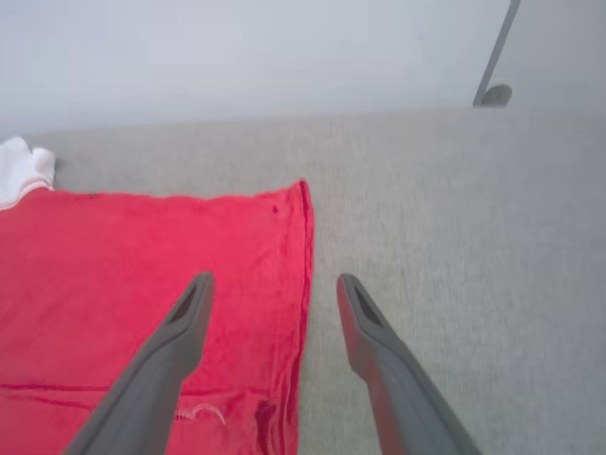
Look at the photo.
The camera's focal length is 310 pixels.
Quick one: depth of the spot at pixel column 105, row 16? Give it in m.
0.410 metres, roughly.

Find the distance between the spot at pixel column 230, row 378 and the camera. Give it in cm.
Somewhere near 19.6 centimetres.

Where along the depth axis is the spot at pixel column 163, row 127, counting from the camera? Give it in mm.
Close to 378 millimetres.

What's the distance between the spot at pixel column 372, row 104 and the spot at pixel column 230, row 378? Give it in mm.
Estimated: 473 millimetres.

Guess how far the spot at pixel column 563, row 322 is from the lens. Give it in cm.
It's 21.4 centimetres away.

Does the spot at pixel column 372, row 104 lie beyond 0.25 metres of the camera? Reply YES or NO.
YES.

